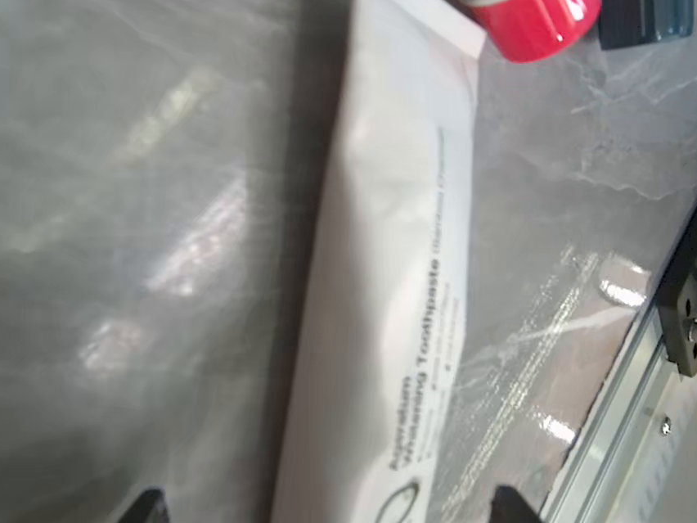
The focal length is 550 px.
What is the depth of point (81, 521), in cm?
9.8
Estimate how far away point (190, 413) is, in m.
0.11
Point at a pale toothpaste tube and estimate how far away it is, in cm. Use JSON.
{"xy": [389, 258], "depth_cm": 10.9}
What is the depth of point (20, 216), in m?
0.09
